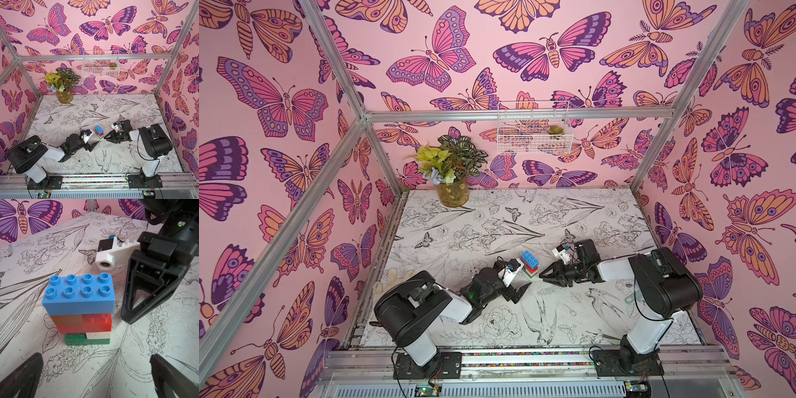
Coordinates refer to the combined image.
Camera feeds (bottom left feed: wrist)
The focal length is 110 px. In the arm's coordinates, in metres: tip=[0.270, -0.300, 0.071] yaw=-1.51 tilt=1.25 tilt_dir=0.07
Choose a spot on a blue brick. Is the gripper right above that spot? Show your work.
Blue brick: pixel (79, 295)
Where the gripper would land: (99, 377)
Offset right in the image ~ -0.015 m
Offset up in the image ~ 0.037 m
Image right, in the arm's axes = (cos(yaw), sin(yaw)) = (cos(-1.51), sin(-1.51)) = (0.061, -0.998)
Image up, in the arm's axes = (-sin(yaw), cos(yaw)) = (0.998, 0.061)
Move = offset right * image right + offset up * image up = -0.015 * (0.061, -0.998) + 0.037 * (0.998, 0.061) = (0.036, 0.017) m
New position = tip + move = (0.270, -0.300) + (0.036, 0.017) = (0.306, -0.283) m
Distance to move = sqrt(0.036**2 + 0.017**2) = 0.040 m
Lined up (within 0.02 m)? 0.040 >= 0.02, so no
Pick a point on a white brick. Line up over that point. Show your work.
White brick: pixel (98, 335)
Where the gripper would land: (99, 377)
Offset right in the image ~ -0.001 m
Offset up in the image ~ 0.036 m
Image right, in the arm's axes = (cos(yaw), sin(yaw)) = (cos(-1.51), sin(-1.51)) = (0.061, -0.998)
Image up, in the arm's axes = (-sin(yaw), cos(yaw)) = (0.998, 0.061)
Move = offset right * image right + offset up * image up = -0.001 * (0.061, -0.998) + 0.036 * (0.998, 0.061) = (0.036, 0.003) m
New position = tip + move = (0.270, -0.300) + (0.036, 0.003) = (0.306, -0.297) m
Distance to move = sqrt(0.036**2 + 0.003**2) = 0.036 m
Lined up before moving (within 0.02 m)? 0.036 >= 0.02, so no
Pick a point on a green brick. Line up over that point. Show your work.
Green brick: pixel (81, 341)
Where the gripper would land: (99, 377)
Offset right in the image ~ -0.025 m
Offset up in the image ~ 0.037 m
Image right, in the arm's axes = (cos(yaw), sin(yaw)) = (cos(-1.51), sin(-1.51)) = (0.061, -0.998)
Image up, in the arm's axes = (-sin(yaw), cos(yaw)) = (0.998, 0.061)
Move = offset right * image right + offset up * image up = -0.025 * (0.061, -0.998) + 0.037 * (0.998, 0.061) = (0.035, 0.027) m
New position = tip + move = (0.270, -0.300) + (0.035, 0.027) = (0.305, -0.273) m
Distance to move = sqrt(0.035**2 + 0.027**2) = 0.044 m
Lined up before moving (within 0.02 m)? 0.044 >= 0.02, so no
